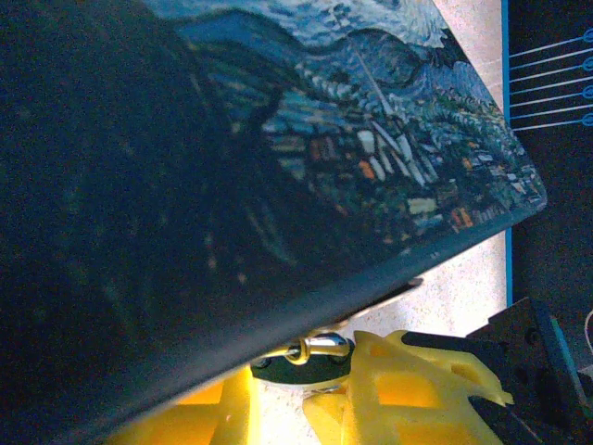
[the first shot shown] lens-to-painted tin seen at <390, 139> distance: 7.1 centimeters
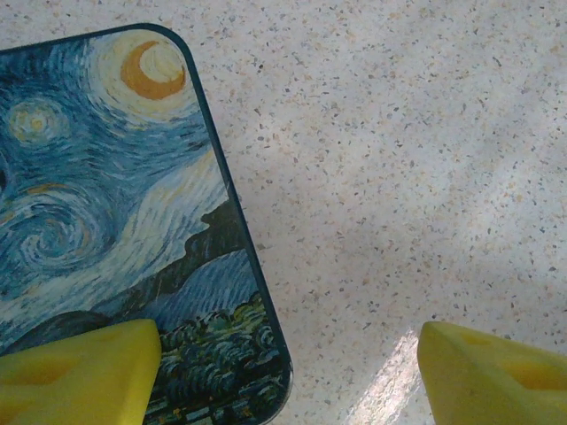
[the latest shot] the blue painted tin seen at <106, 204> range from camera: 10.0 centimeters
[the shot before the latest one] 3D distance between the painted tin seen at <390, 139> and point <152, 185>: 4.6 centimeters
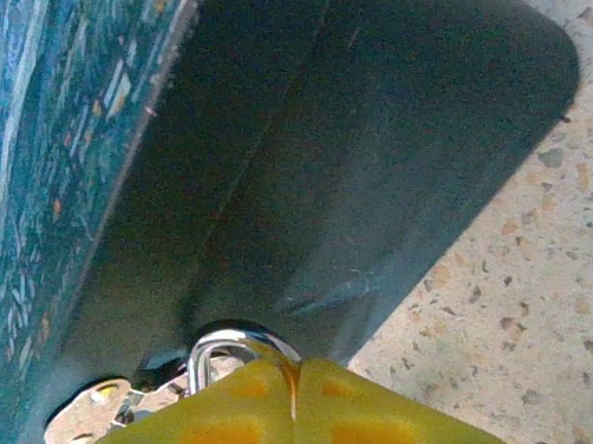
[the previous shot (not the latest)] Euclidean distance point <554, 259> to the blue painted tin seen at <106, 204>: 23.5 centimeters
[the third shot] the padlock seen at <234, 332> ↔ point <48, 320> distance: 2.9 centimeters
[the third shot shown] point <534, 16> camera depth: 8.8 centimeters
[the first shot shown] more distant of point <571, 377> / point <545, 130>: Point <545, 130>
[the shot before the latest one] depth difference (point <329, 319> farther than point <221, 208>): 7.3 centimeters
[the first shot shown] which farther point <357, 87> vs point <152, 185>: Point <357, 87>
